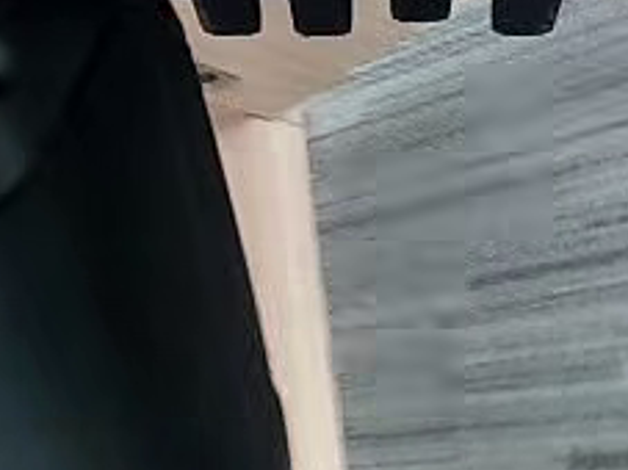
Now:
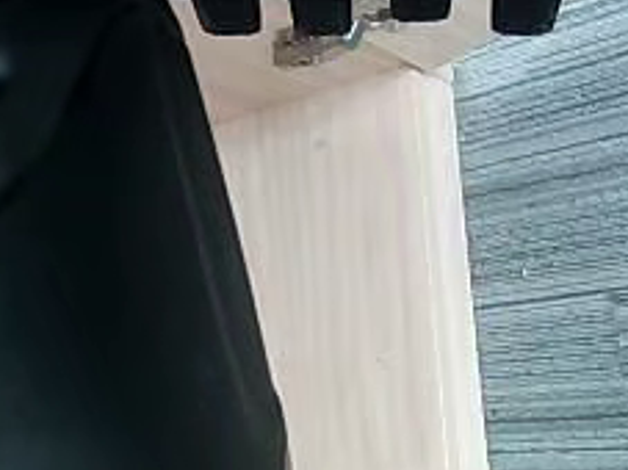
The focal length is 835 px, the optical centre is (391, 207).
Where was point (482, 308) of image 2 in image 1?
[333, 335]
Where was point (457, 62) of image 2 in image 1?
[307, 106]
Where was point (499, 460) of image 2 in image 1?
out of view
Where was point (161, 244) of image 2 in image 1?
on the gripper
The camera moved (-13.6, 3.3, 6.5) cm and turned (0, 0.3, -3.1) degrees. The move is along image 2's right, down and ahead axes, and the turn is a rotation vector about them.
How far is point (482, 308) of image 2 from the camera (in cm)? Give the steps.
In image 1: (333, 335)
Lens distortion: small
Without the rotation = (333, 335) rotated by (0, -0.3, 3.1) degrees = (322, 332)
Parallax in x = 322 - 482 = -160 px
Pixels from centre = 322 - 391 = -69 px
Depth = (focal length * move right - pixels from centre * move ahead) / parallax = (835 * (-13.6) - (-69) * 6.5) / (-160) = (-11356 - (-448.5)) / (-160) = -10907.5 / (-160) = 68.2 cm
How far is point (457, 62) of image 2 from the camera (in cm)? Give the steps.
In image 1: (307, 106)
Lens distortion: small
Without the rotation = (307, 106) rotated by (0, -0.3, 3.1) degrees = (308, 101)
Parallax in x = 308 - 457 = -149 px
Pixels from centre = 308 - 391 = -83 px
Depth = (focal length * move right - pixels from centre * move ahead) / parallax = (835 * (-13.6) - (-83) * 6.5) / (-149) = (-11356 - (-539.5)) / (-149) = -10816.5 / (-149) = 72.6 cm
